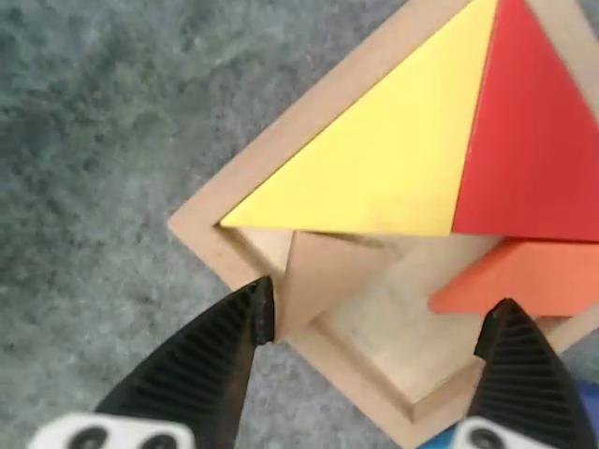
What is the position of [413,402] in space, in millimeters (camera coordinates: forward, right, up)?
(160, 44, -68)

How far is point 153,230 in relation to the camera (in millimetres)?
139

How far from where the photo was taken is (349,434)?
0.547 feet

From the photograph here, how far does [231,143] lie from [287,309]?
5.5 cm

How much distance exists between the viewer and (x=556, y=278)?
5.44 inches

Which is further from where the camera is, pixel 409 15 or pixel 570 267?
pixel 570 267

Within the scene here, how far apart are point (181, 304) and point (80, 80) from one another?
76 millimetres

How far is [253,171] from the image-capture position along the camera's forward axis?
12.2cm

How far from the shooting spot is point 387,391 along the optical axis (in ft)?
0.508

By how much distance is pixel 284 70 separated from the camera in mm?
122

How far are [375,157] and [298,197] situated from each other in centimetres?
2.5

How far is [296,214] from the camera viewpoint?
126mm

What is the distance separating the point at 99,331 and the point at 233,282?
2.14 inches

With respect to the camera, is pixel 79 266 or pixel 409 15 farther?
pixel 79 266

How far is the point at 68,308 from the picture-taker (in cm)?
14.4

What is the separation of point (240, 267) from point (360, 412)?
80 millimetres

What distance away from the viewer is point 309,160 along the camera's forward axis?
121 mm

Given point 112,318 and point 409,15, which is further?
point 112,318

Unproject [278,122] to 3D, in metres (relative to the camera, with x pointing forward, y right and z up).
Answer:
(0.118, -0.005, 0.027)

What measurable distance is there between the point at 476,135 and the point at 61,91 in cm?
11.9

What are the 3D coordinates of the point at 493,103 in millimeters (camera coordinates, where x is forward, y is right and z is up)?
(118, 55, 32)
